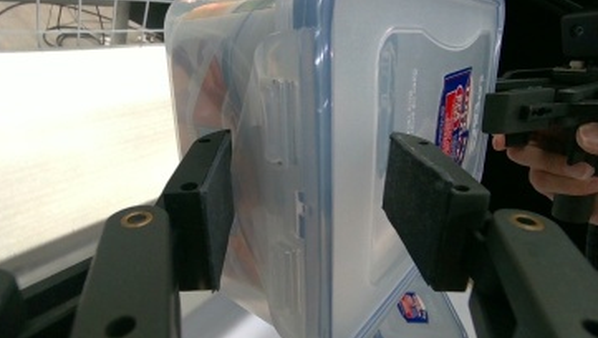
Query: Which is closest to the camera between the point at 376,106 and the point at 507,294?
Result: The point at 507,294
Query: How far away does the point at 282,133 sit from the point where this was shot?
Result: 10.1 cm
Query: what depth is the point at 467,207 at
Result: 8.1 cm
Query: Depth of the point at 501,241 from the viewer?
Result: 7.0 cm
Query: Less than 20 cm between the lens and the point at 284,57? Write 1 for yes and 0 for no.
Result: 1
